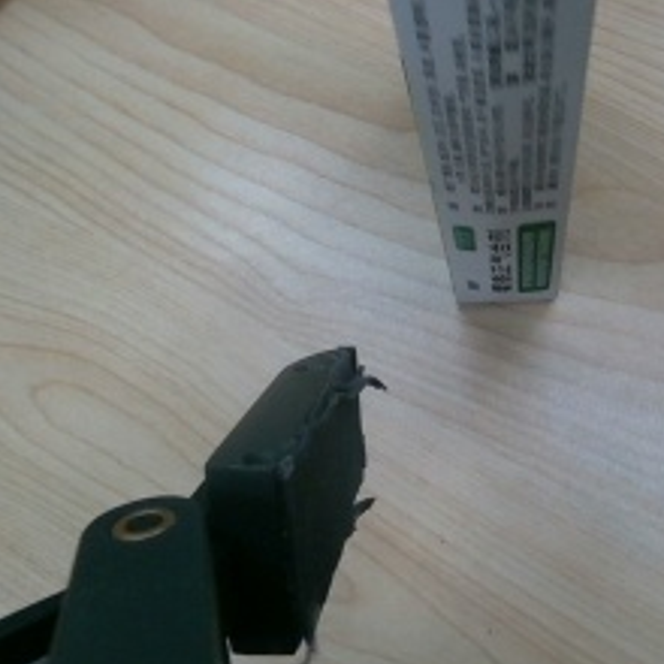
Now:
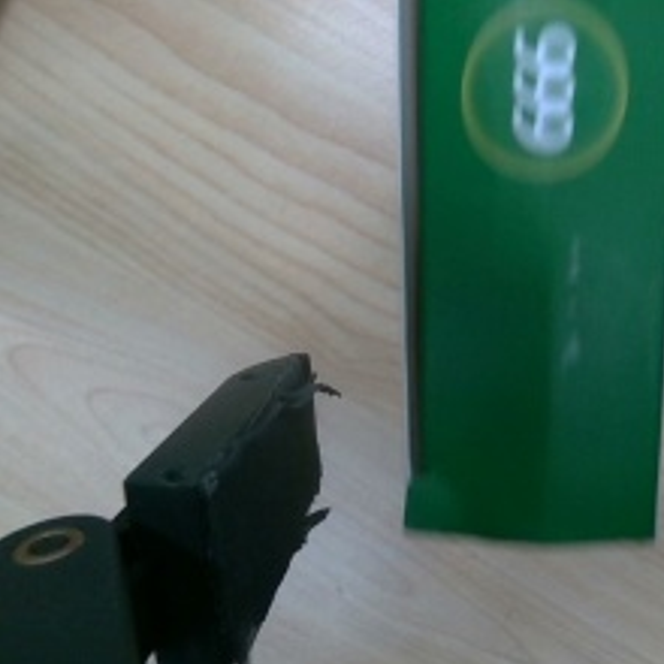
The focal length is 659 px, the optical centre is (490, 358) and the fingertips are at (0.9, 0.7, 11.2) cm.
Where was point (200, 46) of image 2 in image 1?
[180, 30]
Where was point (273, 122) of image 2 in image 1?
[241, 85]
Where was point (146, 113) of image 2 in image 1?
[115, 81]
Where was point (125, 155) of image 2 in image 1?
[86, 115]
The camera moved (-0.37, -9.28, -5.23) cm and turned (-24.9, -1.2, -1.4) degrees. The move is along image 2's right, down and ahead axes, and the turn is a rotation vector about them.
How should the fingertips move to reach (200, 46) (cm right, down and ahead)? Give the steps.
Same point in image 1: (180, 30)
Lens distortion: small
Without the rotation = (180, 30) rotated by (24.9, 1.2, 1.4) degrees = (83, -470)
Parallax in y = -470 − 46 = -516 px
Pixels from centre = -470 − 358 = -828 px
Depth = (focal length × move down − pixels from centre × move ahead) / parallax = (659 × (-9.28) − (-828) × (-5.23)) / (-516) = (-6115.52 − 4330.44) / (-516) = -10445.96 / (-516) = 20.2 cm
Right of the camera ≈ -9.0 cm
Down from the camera ≈ -9.7 cm
Offset = (right, down, depth) − fingertips = (-9.0, -9.7, 20.2) − (0.9, 0.7, 11.2) = (-9.9, -10.4, 9.0) cm
Between the fingers? no
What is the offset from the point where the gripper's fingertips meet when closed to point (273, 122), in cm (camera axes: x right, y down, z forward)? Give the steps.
Same point in image 1: (241, 85)
Lens distortion: small
Without the rotation = (241, 85) rotated by (24.9, 1.2, 1.4) degrees = (183, -363)
Parallax in y = -363 − 122 = -485 px
Pixels from centre = -363 − 358 = -721 px
Depth = (focal length × move down − pixels from centre × move ahead) / parallax = (659 × (-9.28) − (-721) × (-5.23)) / (-485) = (-6115.52 − 3770.83) / (-485) = -9886.35 / (-485) = 20.4 cm
Right of the camera = (x − centre x) × depth / focal length = (273 − 490) × 20.4 / 659 = -6.7 cm
Down from the camera = (y − centre y) × depth / focal length = (122 − 358) × 20.4 / 659 = -7.3 cm
Offset = (right, down, depth) − fingertips = (-6.7, -7.3, 20.4) − (0.9, 0.7, 11.2) = (-7.6, -8.0, 9.2) cm
Between the fingers? no
